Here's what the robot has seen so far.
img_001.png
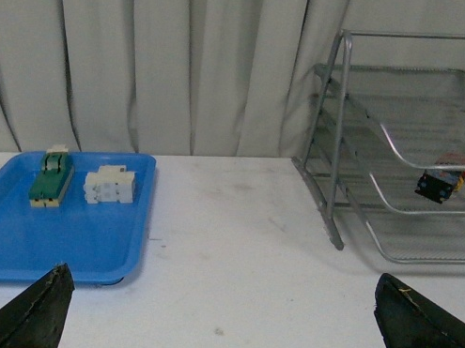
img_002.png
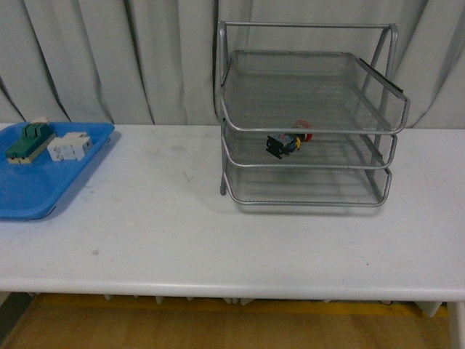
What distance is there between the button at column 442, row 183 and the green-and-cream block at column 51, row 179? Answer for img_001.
55.7 centimeters
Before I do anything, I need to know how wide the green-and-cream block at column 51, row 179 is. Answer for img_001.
5.3 centimeters
